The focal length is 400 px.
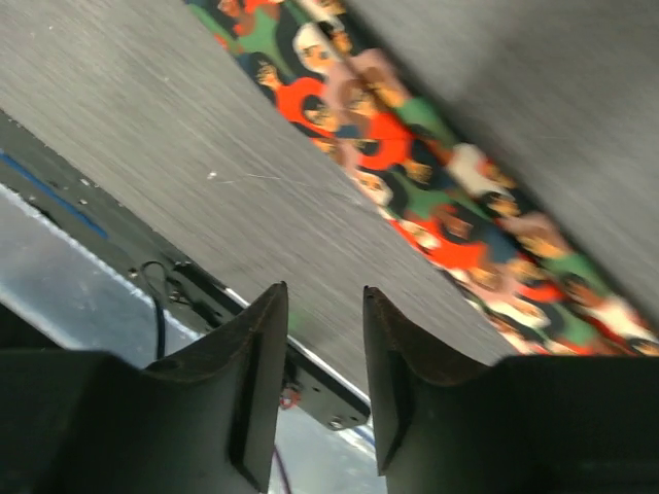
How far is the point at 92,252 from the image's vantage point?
1.227 feet

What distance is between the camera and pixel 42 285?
1.737 feet

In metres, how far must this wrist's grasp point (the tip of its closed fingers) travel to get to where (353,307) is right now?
0.10

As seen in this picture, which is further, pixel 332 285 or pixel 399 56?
pixel 332 285

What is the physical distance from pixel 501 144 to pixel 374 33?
60 mm

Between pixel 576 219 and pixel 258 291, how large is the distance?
0.668ft

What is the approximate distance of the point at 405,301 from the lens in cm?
22.4

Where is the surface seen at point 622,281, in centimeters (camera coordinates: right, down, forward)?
(11.6, 1.4, 15.8)

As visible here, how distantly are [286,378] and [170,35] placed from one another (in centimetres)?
25.4

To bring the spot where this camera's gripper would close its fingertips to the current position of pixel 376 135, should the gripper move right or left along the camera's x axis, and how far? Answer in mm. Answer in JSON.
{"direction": "right", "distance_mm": 20}

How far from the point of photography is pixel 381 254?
8.22 inches

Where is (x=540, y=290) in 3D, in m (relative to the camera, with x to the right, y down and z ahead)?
(0.087, 0.018, 0.167)

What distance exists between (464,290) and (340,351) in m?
0.13

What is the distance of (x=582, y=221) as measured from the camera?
150 mm

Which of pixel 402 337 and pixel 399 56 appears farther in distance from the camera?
pixel 399 56

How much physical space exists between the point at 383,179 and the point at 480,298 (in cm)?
7.3

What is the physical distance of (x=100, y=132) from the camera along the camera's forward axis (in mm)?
251

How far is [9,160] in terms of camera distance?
1.092 feet

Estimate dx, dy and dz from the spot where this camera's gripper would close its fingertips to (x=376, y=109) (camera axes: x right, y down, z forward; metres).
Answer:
(0.020, -0.069, 0.000)

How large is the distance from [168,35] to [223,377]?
0.17 metres

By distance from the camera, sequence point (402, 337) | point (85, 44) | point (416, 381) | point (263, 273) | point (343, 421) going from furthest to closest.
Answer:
point (343, 421), point (263, 273), point (85, 44), point (402, 337), point (416, 381)

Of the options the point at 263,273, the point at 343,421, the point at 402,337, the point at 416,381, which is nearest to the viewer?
the point at 416,381

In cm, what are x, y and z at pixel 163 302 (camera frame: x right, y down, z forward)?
(-15.5, 5.1, 37.1)

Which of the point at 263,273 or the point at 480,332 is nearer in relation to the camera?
the point at 480,332

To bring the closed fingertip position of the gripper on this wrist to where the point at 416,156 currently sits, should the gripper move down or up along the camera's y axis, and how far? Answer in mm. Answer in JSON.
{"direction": "up", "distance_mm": 52}

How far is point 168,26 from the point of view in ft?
0.58

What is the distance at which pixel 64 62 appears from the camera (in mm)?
223
